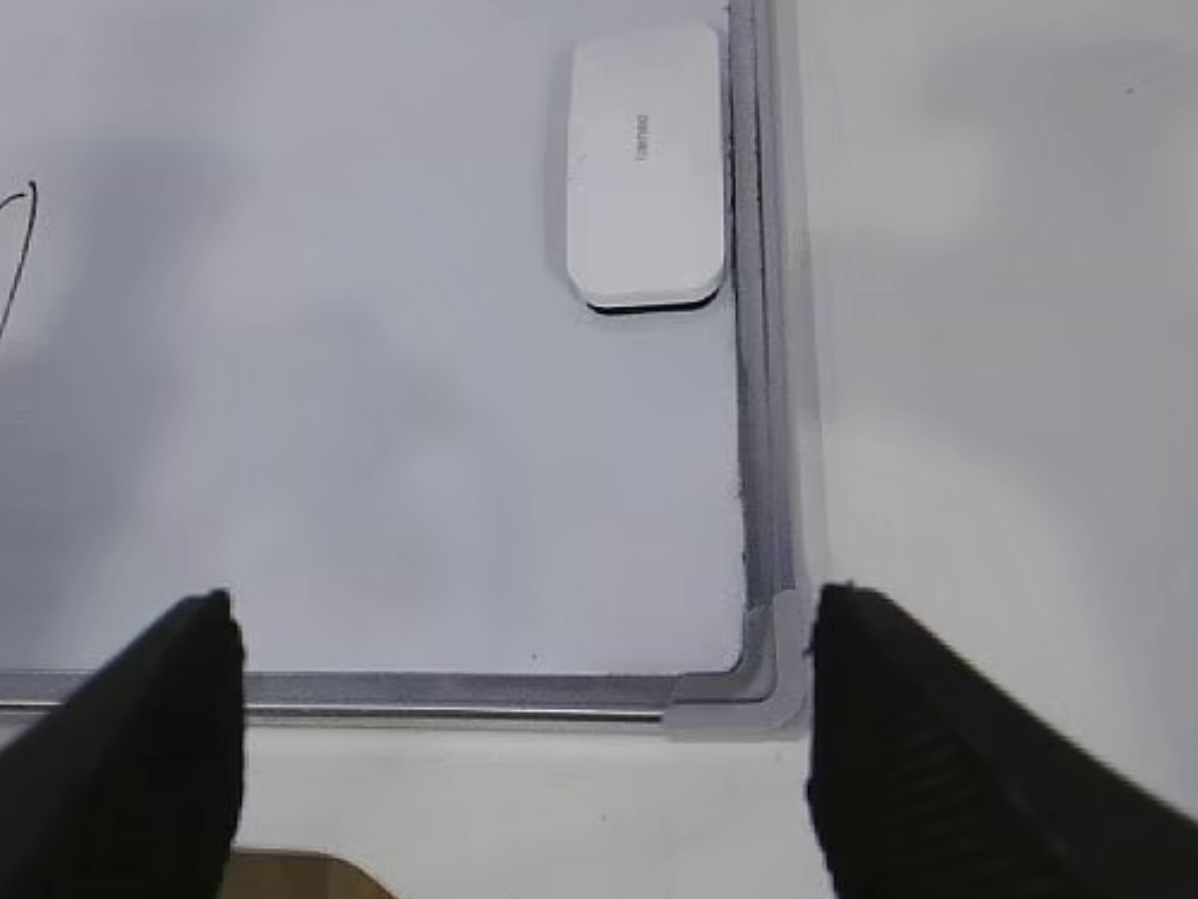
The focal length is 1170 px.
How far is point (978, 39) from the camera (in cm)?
50.7
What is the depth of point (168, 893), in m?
0.099
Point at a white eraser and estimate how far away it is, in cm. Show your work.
Location: (643, 135)
Edges: (570, 170), (723, 165)
Size in the image = sqrt((723 - 570)**2 + (170 - 165)**2) = 153 px
Physical size ~ 6.0 cm
Depth = focal length * physical size / size in the image = 1170 * 6.0 / 153 = 45.9 cm
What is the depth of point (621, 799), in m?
0.400
